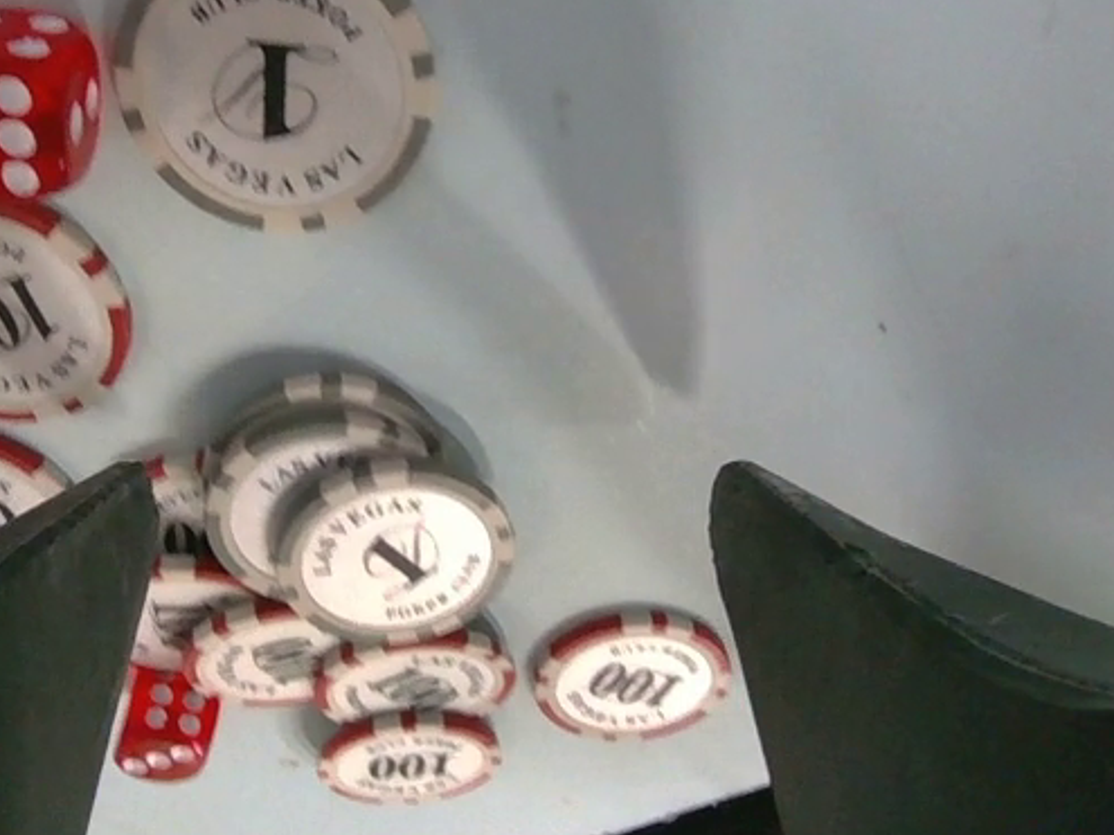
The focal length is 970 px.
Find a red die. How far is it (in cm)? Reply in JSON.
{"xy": [5, 66], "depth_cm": 10.5}
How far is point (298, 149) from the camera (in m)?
0.13
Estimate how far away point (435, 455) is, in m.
0.16
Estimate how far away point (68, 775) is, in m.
0.12
